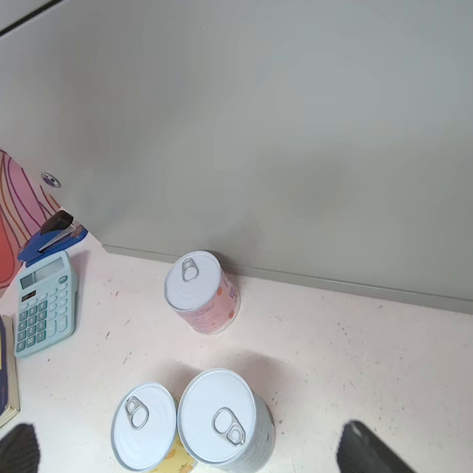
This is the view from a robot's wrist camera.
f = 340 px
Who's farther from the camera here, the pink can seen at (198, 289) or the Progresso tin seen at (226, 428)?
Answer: the pink can
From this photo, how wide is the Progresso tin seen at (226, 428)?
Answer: roughly 3.5 inches
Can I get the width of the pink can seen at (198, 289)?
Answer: roughly 2.6 inches
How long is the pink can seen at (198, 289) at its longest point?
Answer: roughly 3.7 inches
